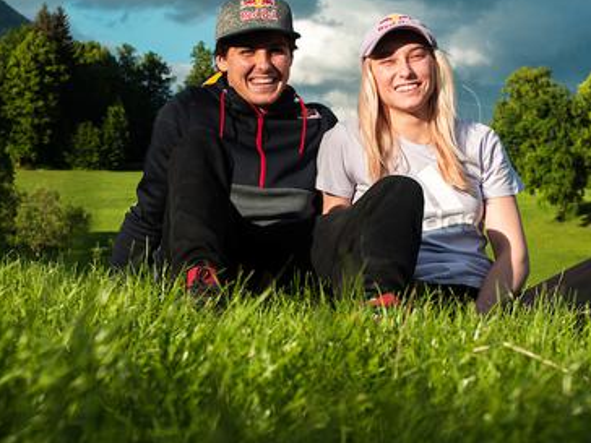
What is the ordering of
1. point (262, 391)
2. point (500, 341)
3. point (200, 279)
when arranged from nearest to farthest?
1. point (262, 391)
2. point (500, 341)
3. point (200, 279)

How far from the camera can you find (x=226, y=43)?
5.94 meters

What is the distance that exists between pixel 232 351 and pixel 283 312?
804 millimetres

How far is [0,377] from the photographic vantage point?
202 centimetres

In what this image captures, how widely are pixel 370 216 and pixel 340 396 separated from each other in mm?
2432

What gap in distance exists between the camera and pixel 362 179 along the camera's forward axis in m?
5.44

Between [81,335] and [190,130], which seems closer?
[81,335]

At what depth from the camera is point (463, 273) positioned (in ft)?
17.7

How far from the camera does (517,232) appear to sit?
541 cm

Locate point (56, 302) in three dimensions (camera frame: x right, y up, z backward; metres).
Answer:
(-0.86, -0.29, -3.43)

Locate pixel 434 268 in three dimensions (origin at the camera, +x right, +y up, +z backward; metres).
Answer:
(0.75, -0.25, -5.34)

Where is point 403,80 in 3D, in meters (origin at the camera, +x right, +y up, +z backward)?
(0.61, 0.80, -5.48)

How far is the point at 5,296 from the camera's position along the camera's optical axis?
346 cm

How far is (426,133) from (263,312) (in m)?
2.34

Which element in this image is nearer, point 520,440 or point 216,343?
point 520,440

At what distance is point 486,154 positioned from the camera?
560 cm

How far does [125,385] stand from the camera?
2186mm

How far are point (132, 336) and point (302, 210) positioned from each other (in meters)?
3.11

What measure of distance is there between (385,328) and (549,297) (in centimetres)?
207

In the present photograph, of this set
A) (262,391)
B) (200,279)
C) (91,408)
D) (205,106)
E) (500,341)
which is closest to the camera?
(91,408)

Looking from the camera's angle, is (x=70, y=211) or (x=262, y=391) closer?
(x=262, y=391)

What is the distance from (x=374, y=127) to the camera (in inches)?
217

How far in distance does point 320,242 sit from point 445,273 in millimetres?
698
